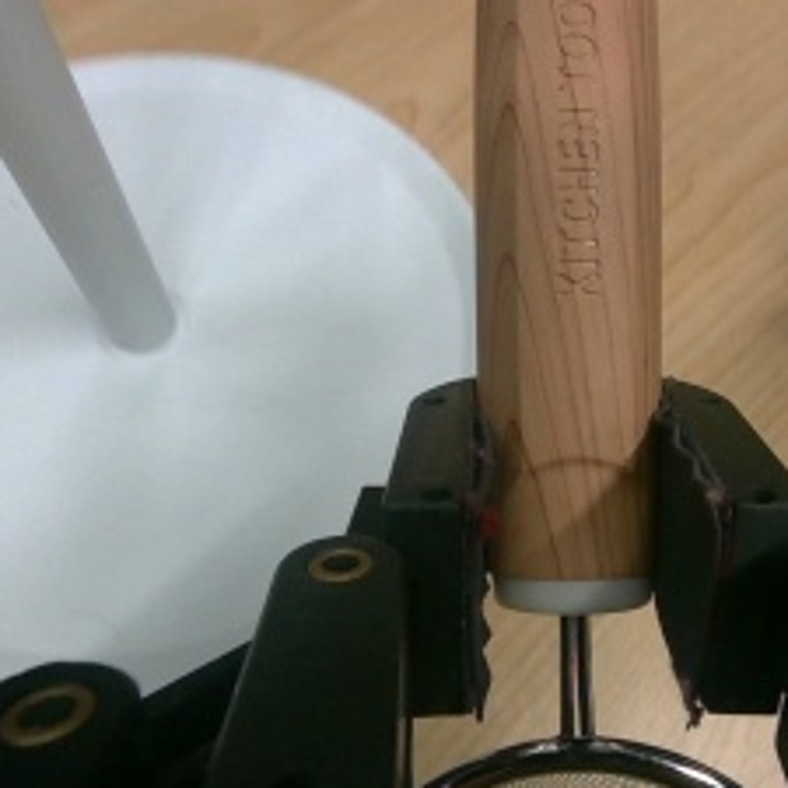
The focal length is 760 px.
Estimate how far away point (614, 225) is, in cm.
9.8
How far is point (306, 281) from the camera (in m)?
0.226
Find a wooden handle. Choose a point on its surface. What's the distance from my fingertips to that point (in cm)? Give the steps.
Where the fingertips would meet: pixel (562, 464), depth: about 11.2 cm
Wooden handle: pixel (569, 50), depth: about 9.6 cm
Ahead = object depth - fingertip depth = 9.6 - 11.2 = -1.6 cm
Right of the fingertips: about -0.1 cm
Down from the fingertips: about -5.4 cm
Straight-line distance = sqrt(ahead^2 + right^2 + down^2) = sqrt((-1.6)^2 + (-0.1)^2 + (-5.4)^2) = 5.6 cm
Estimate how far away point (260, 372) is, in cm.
21.3
